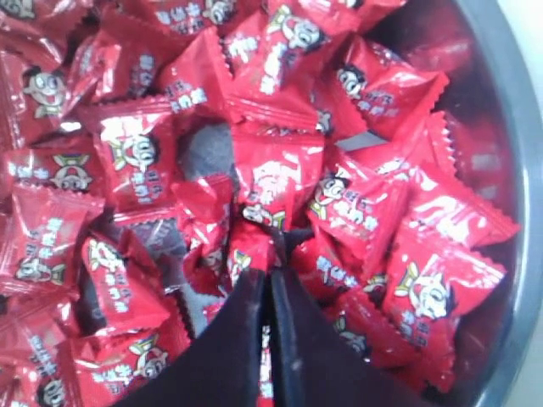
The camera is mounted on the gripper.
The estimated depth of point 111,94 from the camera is 13 cm.
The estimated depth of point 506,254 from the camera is 11 cm.
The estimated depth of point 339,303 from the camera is 13 cm.
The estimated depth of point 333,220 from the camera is 13 cm.
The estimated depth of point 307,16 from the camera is 12 cm.
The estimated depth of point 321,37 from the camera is 12 cm.
